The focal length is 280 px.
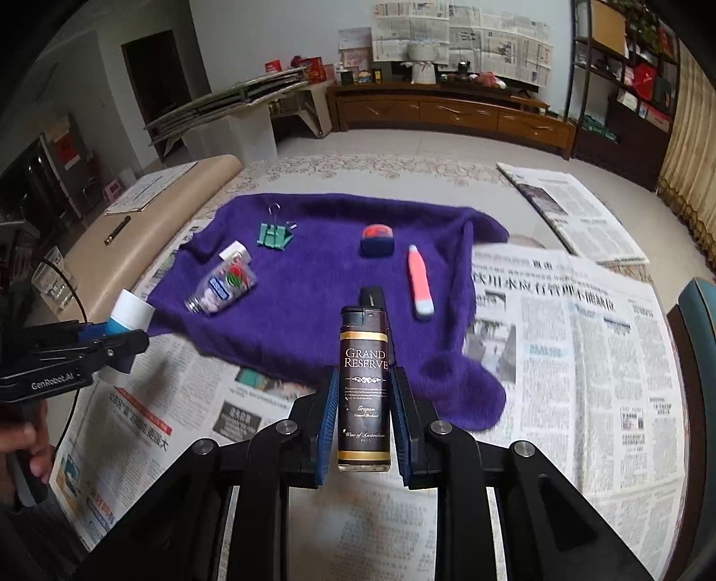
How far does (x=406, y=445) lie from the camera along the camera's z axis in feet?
0.236

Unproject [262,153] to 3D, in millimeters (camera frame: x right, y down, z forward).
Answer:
(-613, -918, 1409)

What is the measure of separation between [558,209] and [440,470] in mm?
431

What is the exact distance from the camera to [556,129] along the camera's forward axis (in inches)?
50.45

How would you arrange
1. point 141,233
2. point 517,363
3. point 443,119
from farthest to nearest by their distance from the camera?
point 443,119 > point 141,233 > point 517,363

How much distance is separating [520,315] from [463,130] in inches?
75.94

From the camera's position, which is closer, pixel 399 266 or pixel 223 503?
pixel 223 503

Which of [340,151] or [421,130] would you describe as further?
[421,130]

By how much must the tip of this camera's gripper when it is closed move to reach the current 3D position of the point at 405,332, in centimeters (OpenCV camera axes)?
(3.5, -1.4, 10.1)

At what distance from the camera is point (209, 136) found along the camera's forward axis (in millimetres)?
1165

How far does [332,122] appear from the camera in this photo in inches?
69.52

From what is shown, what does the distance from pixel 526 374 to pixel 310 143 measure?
201.7 centimetres

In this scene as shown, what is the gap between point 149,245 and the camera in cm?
35.1

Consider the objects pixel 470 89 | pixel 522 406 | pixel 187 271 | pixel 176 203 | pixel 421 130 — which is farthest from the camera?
pixel 421 130

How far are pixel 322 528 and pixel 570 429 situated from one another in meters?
0.205

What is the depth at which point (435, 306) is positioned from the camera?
0.799ft

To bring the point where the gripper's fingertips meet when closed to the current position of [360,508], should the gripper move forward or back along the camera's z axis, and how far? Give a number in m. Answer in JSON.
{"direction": "forward", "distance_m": 0.023}

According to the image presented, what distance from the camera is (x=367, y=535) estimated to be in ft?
0.457

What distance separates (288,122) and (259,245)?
6.934ft

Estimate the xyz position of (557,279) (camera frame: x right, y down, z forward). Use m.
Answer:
(0.212, -0.028, 0.246)

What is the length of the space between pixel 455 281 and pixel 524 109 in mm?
2020

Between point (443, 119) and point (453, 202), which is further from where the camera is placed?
point (443, 119)

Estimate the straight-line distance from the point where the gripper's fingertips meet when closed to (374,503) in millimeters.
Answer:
103

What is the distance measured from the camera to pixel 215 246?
327 millimetres

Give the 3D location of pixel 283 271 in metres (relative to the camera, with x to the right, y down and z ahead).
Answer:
(-0.088, -0.038, 0.292)

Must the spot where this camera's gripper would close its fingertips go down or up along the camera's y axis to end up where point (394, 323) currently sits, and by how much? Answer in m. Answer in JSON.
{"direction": "up", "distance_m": 0.021}

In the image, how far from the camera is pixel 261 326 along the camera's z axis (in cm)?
25.0
